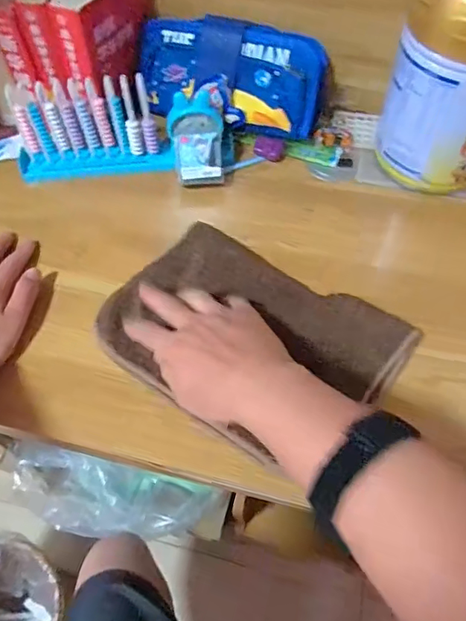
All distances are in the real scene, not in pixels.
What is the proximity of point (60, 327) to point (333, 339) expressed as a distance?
0.252m

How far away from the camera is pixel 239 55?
1.735 ft

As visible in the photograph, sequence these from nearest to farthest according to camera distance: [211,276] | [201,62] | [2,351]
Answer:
[2,351], [211,276], [201,62]

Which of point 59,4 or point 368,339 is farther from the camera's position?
point 59,4

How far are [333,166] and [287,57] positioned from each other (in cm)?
12.4

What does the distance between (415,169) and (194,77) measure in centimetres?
26.9

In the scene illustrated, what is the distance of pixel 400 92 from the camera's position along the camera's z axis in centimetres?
46.0

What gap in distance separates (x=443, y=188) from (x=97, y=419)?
1.370 feet

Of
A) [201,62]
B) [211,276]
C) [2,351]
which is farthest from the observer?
[201,62]

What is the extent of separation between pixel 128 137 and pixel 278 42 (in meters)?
0.189

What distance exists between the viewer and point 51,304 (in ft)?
1.509

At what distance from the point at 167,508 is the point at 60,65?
61.6cm

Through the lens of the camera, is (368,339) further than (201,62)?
No

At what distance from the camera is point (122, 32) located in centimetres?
53.3

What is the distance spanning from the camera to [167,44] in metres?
0.555

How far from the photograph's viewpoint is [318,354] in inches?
16.19

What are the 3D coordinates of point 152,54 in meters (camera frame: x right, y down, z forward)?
(-0.094, -0.300, 0.567)

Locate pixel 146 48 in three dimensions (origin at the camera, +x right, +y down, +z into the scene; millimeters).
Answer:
(-102, -308, 567)

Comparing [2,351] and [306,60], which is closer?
[2,351]

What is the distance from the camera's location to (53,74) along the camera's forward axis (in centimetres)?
52.3

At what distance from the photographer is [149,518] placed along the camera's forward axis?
0.731 m

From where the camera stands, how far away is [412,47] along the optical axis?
16.96 inches

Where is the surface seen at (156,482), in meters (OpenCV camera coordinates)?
(-0.118, 0.264, 0.743)
